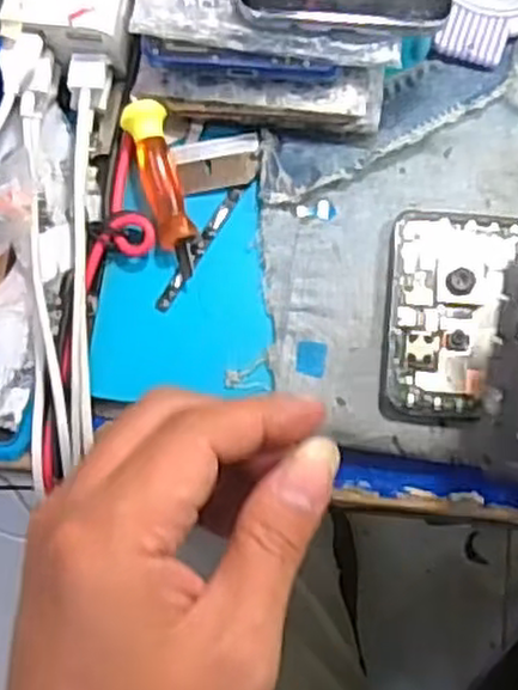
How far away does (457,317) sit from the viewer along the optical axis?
0.963 feet

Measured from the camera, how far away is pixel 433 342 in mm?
292

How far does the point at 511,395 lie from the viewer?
0.250 meters

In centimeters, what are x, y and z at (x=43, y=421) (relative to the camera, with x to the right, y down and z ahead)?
(-8.0, 2.8, 30.4)

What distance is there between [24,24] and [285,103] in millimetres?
98

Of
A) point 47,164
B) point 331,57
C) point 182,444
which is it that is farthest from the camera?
point 47,164

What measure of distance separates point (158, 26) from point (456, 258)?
0.132 metres

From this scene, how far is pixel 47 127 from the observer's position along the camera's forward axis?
320 mm

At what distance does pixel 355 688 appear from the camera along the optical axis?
560 millimetres

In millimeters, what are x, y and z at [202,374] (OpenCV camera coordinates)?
(-21, 11, 300)

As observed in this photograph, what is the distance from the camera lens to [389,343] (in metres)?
0.293

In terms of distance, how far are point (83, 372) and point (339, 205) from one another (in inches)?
4.44

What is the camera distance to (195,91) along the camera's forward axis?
30.6 cm

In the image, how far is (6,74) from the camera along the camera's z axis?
0.985 feet

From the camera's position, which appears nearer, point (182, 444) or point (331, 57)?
point (182, 444)

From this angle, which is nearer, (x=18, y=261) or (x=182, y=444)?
(x=182, y=444)

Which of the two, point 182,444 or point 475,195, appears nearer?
point 182,444

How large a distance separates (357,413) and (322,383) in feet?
0.053

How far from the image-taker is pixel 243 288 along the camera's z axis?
1.000ft

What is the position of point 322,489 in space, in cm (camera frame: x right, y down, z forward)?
(1.8, 4.2, 24.3)

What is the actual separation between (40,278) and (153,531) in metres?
0.125

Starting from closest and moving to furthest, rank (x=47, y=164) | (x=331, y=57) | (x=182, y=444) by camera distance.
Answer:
(x=182, y=444) → (x=331, y=57) → (x=47, y=164)
